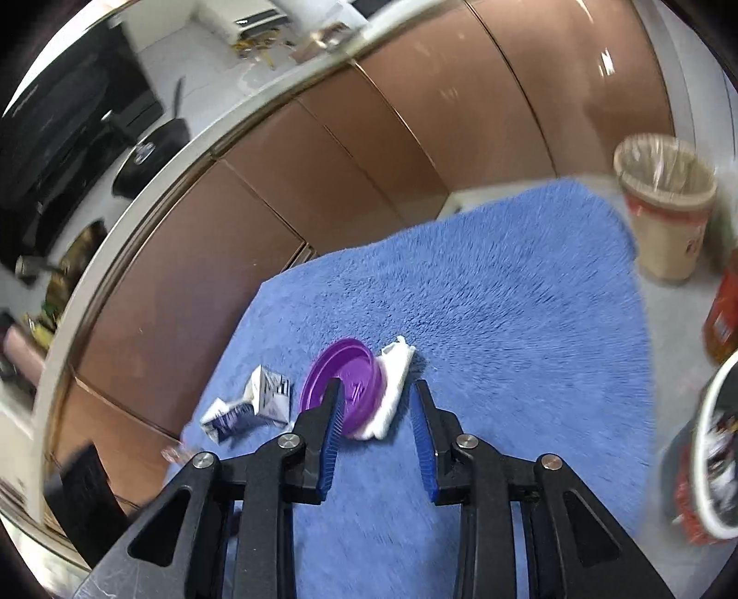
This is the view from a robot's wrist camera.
Tell me how far into the scene the spot at (320, 195) sits, measured from the camera. Answer in mm. 698
am i right that the spot at (230, 492) is further from camera than the spot at (456, 301)
Yes or no? no
Please compare the spot at (495, 384) and the spot at (492, 239) and say which is nearer to the camera. spot at (495, 384)
i need the depth for the spot at (503, 146)
Answer in mm. 753
The spot at (278, 296) is less than 600 mm from camera, true? Yes or no? yes
Calculate the distance from the spot at (278, 296) to the spot at (456, 301). Answer in mm. 335
